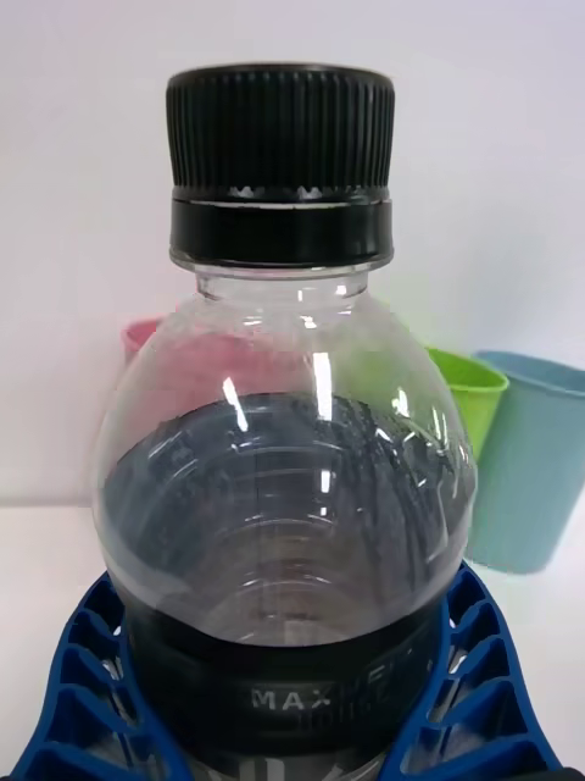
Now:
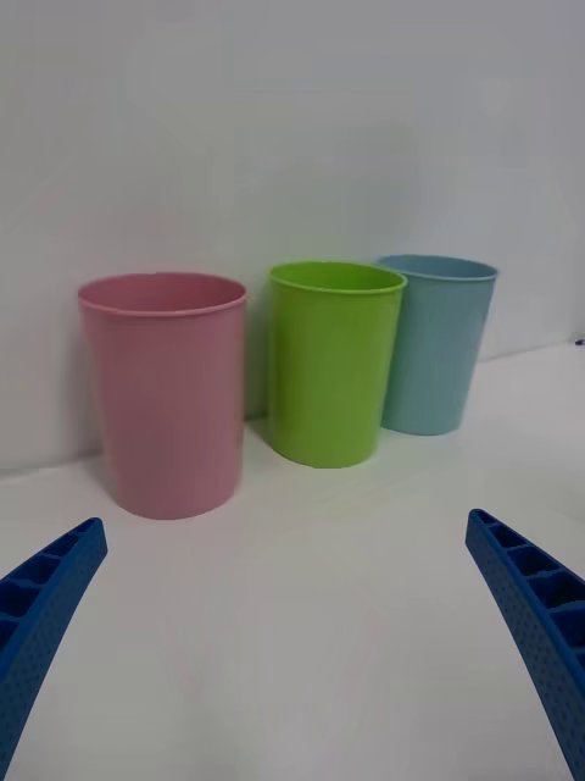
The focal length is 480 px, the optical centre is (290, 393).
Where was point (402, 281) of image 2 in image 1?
[503, 383]
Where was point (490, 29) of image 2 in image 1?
out of view
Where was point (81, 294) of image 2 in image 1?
[136, 331]
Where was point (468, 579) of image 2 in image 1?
out of view
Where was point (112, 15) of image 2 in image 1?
[237, 60]
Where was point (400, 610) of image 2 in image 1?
out of view
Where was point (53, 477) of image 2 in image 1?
[68, 519]
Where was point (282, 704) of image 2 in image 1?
out of view
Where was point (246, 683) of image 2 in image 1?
out of view
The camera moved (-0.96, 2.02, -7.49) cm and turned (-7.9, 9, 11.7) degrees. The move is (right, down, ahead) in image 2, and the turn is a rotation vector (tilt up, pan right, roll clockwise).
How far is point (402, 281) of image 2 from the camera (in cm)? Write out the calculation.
Same point in image 1: (503, 383)
Lens distortion: small
With the camera's turn undone = (503, 383) rotated by (7.9, -9, -11.7) degrees = (409, 285)
Parallax in x = 409 − 402 = 7 px, too small to triangulate
Depth by eye ≈ 55.8 cm
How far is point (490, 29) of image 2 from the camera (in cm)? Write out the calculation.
Same point in image 1: out of view, so can't triangulate
Depth by eye ≈ 62.8 cm
